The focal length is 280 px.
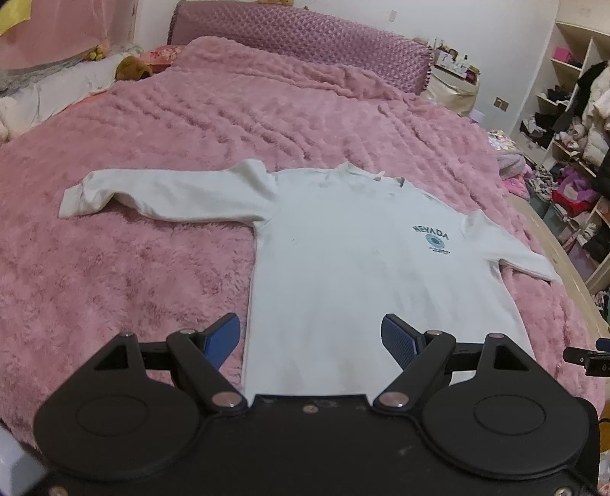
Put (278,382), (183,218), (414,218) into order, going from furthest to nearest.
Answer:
(414,218) > (183,218) > (278,382)

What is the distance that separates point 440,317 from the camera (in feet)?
1.359

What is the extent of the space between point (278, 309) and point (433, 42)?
7.408 feet

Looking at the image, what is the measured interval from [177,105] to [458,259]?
0.933 meters

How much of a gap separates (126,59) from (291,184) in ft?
4.770

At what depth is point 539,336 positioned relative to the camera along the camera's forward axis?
0.406 metres

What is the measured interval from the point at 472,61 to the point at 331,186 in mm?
2075

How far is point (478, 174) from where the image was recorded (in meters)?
0.971

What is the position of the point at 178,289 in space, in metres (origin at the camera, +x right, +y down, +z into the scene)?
(-0.179, 0.050, 0.367)

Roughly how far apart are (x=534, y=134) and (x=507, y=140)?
115.6 cm

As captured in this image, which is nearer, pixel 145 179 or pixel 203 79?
pixel 145 179

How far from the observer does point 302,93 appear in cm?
118.6

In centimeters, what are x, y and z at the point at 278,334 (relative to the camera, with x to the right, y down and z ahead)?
(-3.8, 10.1, 34.7)

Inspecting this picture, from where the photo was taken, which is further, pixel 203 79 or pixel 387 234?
pixel 203 79

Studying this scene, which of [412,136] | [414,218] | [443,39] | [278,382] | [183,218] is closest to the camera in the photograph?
[278,382]

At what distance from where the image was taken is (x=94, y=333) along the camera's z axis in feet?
0.940

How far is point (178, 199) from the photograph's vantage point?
0.442 m

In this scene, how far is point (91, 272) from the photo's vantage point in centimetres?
34.1

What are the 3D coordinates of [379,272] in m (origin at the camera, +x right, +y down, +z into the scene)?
(0.113, 0.033, 0.457)

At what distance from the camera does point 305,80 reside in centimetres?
132.7

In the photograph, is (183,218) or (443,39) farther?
(443,39)

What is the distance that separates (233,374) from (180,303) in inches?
4.79

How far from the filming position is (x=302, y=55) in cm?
155.4
